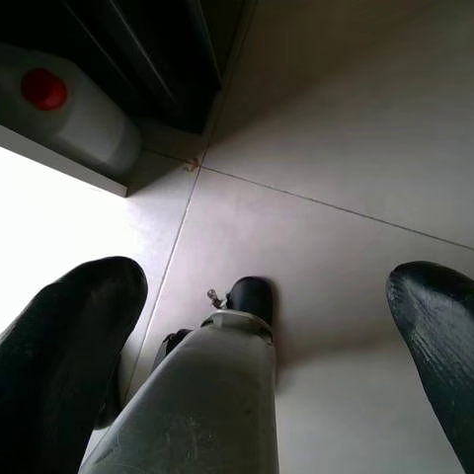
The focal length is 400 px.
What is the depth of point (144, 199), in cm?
65.9
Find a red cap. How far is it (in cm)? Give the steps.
Pixel: (37, 99)
Edges: (32, 105), (55, 74)
Size in the image = √((55 - 32)² + (105 - 74)²) = 39 px
Actual size ≈ 4.2 cm
Distance = focal length · actual size / size in the image = 400 · 4.2 / 39 = 43.1 cm
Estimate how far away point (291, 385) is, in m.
0.608
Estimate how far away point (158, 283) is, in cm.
64.7
